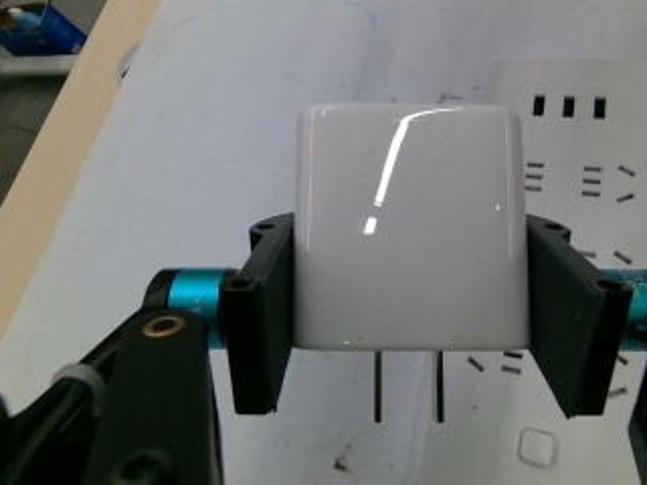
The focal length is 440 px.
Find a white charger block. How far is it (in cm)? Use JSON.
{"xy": [411, 227], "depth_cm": 7.9}
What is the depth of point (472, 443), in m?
0.175
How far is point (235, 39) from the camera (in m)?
0.333
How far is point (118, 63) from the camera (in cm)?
38.3
